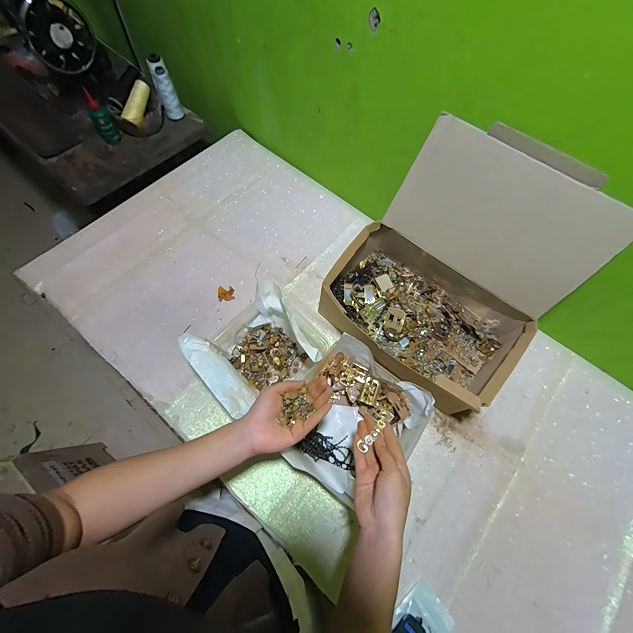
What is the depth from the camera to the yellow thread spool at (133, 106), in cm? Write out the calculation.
Edge pixels: (145, 83), (130, 123)
Actual size parallel to the image plane ≈ 10.9 cm
Apparent size = sqrt((145 - 130)^2 + (123 - 83)^2) = 43 px
Focal length ≈ 300 px
Depth = focal length * actual size / apparent size = 300 * 10.9 / 43 = 76.0 cm
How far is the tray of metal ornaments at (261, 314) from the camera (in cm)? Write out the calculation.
Edge pixels: (205, 384), (299, 317)
Actual size parallel to the image plane ≈ 20.4 cm
Apparent size = sqrt((299 - 205)^2 + (384 - 317)^2) = 115 px
Depth = focal length * actual size / apparent size = 300 * 20.4 / 115 = 53.2 cm
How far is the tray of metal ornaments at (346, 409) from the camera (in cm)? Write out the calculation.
Edge pixels: (371, 352), (287, 462)
Actual size parallel to the image plane ≈ 22.8 cm
Apparent size = sqrt((371 - 287)^2 + (462 - 352)^2) = 138 px
Depth = focal length * actual size / apparent size = 300 * 22.8 / 138 = 49.6 cm
